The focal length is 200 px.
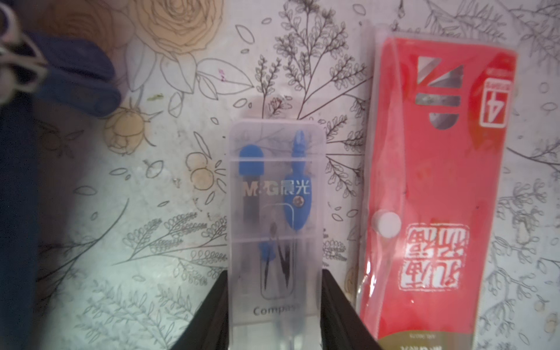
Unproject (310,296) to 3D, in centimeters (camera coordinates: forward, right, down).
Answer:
(8.4, 1.4, 5.0)

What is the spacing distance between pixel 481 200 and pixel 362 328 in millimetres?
98

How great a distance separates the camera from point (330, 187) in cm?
10.2

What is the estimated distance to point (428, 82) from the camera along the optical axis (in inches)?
3.64

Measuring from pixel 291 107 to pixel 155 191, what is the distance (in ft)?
0.24

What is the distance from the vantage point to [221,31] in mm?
88

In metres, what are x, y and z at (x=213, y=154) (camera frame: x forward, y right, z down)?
(0.093, -0.030, -0.007)

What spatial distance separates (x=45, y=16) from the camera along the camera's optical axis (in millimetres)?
79

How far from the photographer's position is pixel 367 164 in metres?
0.10

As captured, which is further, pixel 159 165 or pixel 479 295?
pixel 479 295

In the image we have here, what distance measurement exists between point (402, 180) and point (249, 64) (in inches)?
3.52

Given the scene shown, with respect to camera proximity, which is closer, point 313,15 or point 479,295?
point 313,15

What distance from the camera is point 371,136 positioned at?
9.9cm

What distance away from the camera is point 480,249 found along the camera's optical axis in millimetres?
108

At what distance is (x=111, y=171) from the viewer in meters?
0.09

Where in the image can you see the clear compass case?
(277, 212)

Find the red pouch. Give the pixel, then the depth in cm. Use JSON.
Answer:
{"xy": [433, 197], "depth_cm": 9.9}

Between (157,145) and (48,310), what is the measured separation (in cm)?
8.7
